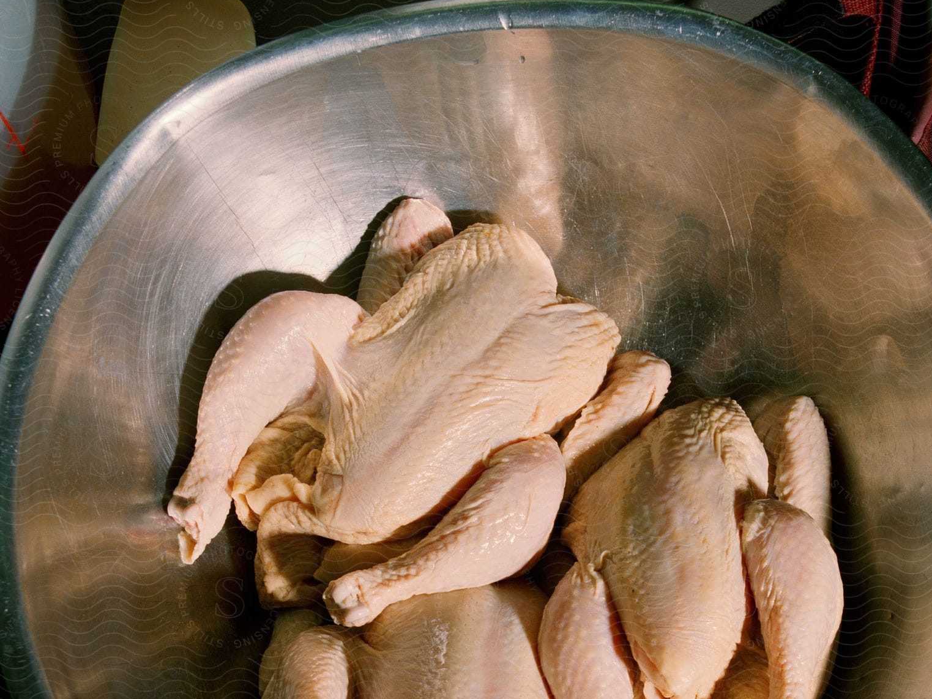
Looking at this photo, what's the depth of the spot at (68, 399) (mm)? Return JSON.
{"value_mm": 607}

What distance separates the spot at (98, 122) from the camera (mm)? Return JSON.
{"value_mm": 790}

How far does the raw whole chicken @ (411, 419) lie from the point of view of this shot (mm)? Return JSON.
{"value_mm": 626}

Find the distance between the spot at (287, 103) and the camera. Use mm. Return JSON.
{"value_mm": 648}

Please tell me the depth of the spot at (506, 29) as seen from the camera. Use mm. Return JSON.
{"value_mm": 630}

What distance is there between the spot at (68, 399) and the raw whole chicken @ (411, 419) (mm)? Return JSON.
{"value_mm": 163}

